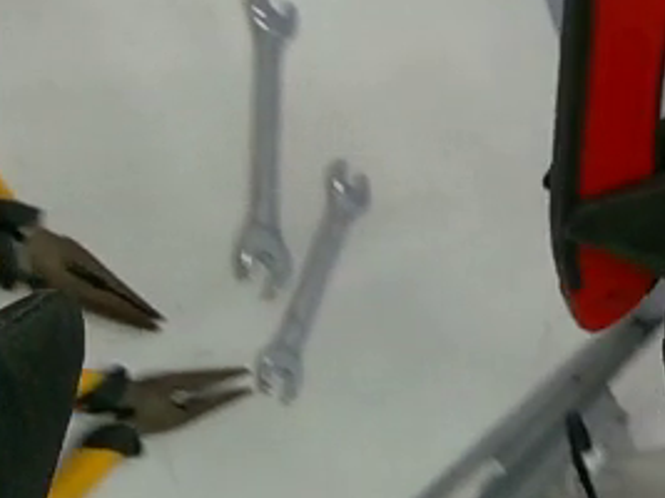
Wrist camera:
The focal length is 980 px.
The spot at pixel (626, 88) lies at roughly 27.9 cm from the camera.
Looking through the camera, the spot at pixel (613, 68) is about 27.4 cm away.
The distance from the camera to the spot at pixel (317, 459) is 45.5 cm.
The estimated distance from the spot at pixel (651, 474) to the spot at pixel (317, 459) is 25.8 cm.
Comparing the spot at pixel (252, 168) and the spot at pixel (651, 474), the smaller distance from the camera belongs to the spot at pixel (252, 168).
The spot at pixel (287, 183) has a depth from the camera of 48.4 cm.
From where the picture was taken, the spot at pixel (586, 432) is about 64.7 cm away.
